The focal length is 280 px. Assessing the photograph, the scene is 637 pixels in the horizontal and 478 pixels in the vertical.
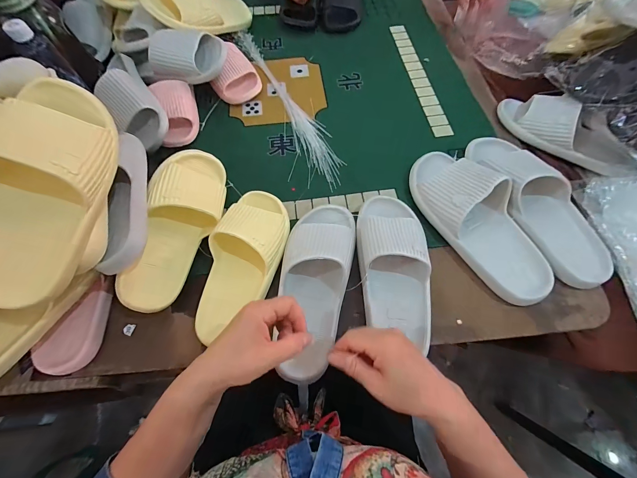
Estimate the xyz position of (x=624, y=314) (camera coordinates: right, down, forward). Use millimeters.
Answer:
(436, 107, 392)

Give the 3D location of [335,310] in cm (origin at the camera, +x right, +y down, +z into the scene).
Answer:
(2.4, 10.1, 38.9)

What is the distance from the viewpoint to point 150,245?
1.256 feet

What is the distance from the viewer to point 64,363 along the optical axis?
36.8 cm

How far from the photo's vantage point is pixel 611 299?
0.40 metres

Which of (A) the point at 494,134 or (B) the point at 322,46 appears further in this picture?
(B) the point at 322,46

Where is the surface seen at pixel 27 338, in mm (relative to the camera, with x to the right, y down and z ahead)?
(-355, 121, 337)

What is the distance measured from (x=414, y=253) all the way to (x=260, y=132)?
0.42m

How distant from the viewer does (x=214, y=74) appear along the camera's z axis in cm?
57.3

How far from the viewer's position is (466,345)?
0.84m

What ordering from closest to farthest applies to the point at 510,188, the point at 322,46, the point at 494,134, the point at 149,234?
the point at 149,234 < the point at 510,188 < the point at 494,134 < the point at 322,46

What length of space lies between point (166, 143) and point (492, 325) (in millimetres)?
647

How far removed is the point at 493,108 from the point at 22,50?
898 millimetres

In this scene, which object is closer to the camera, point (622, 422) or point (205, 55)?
point (205, 55)

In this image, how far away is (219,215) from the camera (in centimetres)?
43.7

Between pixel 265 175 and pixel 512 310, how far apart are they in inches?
18.26

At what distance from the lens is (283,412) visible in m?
0.38

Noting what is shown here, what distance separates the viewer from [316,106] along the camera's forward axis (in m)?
0.62

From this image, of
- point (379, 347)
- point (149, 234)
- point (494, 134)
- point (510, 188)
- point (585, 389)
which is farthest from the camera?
point (585, 389)

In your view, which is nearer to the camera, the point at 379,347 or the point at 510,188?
the point at 379,347

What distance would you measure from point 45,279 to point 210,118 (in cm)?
43.0

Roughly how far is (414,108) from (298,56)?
335mm

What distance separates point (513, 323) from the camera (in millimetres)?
390
